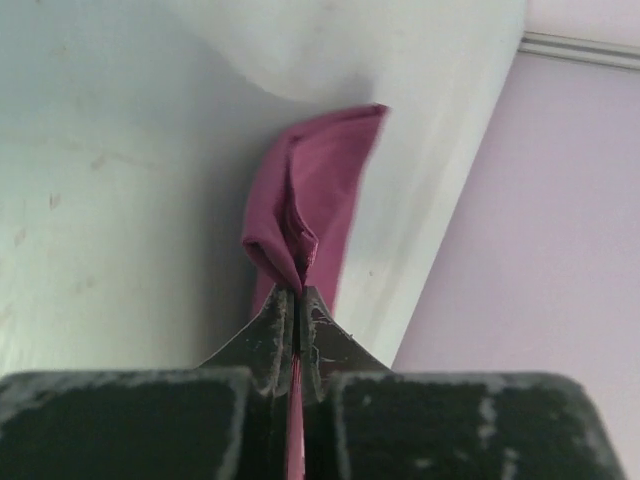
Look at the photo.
Would the spot at (160,304) be more than 40 cm from the camera in this shot? Yes or no?
No
the depth at the spot at (603,296)?
74.5 cm
Which has the lower depth value, the spot at (339,169) or the spot at (512,219)?
The spot at (339,169)
